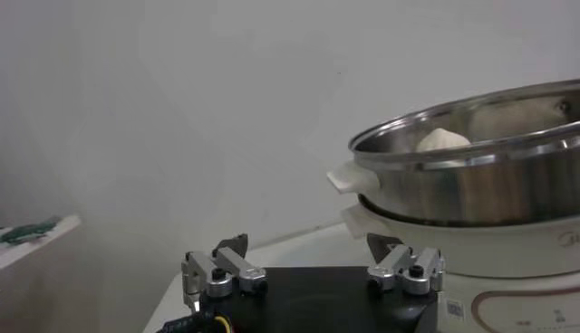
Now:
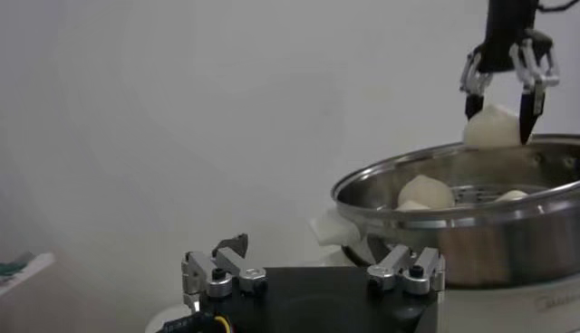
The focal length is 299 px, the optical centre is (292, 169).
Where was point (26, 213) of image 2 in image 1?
[53, 177]
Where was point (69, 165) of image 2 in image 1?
[89, 130]
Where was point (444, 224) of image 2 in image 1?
[464, 163]
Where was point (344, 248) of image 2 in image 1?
[361, 198]
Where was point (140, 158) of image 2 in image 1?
[157, 122]
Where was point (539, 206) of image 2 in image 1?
[563, 141]
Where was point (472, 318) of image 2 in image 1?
[489, 256]
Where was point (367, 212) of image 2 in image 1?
[386, 156]
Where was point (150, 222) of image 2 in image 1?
[170, 184]
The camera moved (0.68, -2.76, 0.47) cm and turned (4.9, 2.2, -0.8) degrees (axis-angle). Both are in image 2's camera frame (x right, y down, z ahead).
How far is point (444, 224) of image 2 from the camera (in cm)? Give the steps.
In image 1: (464, 163)
Lens distortion: small
Corrected for the turn = (464, 163) rotated by (-4.9, -2.2, 0.8) degrees = (449, 191)
Shift in y = 191 − 224 = -33 px
Pixels from centre = 191 − 169 = 22 px
Depth = (focal length × move down − pixels from centre × move ahead) / shift = (299 × (-2.76) − 22 × 0.47) / (-33) = (-825.24 − 10.34) / (-33) = -835.58 / (-33) = 25.3 cm
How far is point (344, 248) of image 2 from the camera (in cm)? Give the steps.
In image 1: (361, 198)
Lens distortion: small
Corrected for the turn = (361, 198) rotated by (-4.9, -2.2, 0.8) degrees = (349, 225)
Shift in y = 225 − 248 = -23 px
Pixels from centre = 225 − 169 = 56 px
Depth = (focal length × move down − pixels from centre × move ahead) / shift = (299 × (-2.76) − 56 × 0.47) / (-23) = (-825.24 − 26.32) / (-23) = -851.56 / (-23) = 37.0 cm
